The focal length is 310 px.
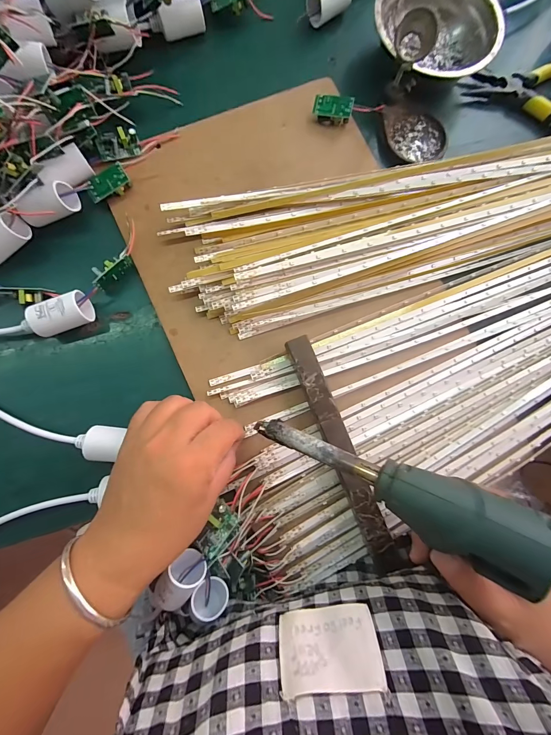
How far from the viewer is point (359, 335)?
0.291 m

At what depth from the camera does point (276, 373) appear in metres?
0.279

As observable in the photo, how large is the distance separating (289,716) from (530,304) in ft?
1.221

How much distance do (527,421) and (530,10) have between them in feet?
1.541

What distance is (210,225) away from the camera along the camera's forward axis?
0.280m

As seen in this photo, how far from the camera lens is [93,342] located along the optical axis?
0.919ft

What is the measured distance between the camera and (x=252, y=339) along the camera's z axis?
11.25 inches

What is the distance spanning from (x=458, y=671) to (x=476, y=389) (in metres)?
0.211

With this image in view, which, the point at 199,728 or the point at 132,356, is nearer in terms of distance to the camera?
the point at 199,728

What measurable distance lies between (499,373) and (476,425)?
0.056m

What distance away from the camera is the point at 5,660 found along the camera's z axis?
0.174m

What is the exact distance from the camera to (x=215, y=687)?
0.563ft

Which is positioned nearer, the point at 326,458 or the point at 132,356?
the point at 326,458

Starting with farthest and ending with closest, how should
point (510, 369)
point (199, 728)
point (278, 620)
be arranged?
point (510, 369) → point (278, 620) → point (199, 728)

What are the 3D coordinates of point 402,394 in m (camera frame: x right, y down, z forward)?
(0.119, 0.025, 0.289)

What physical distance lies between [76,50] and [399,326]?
388 millimetres

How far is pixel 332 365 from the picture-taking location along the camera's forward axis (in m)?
0.287

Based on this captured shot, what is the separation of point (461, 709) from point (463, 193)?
379 millimetres

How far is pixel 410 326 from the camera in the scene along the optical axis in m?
0.295

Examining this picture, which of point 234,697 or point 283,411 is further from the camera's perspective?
point 283,411

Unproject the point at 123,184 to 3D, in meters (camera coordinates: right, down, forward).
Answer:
(-0.142, -0.170, 0.288)

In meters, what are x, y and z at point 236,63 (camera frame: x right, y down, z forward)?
(-0.043, -0.330, 0.336)

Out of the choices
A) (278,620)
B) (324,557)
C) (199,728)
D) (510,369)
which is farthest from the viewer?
(510,369)
